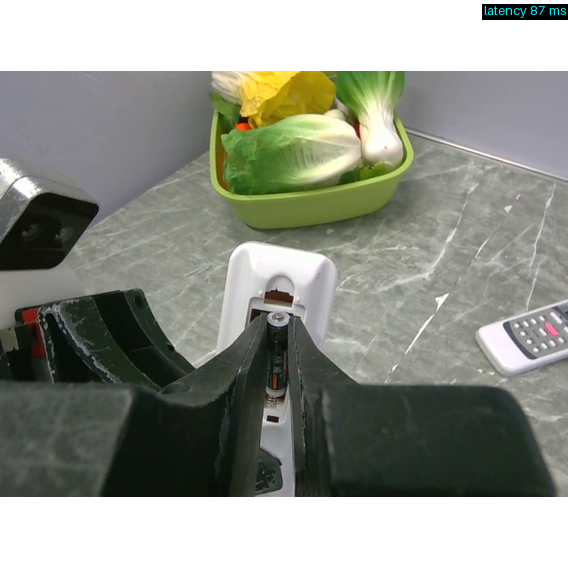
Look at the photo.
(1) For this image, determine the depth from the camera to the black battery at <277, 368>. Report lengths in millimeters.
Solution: Maybe 152 mm.
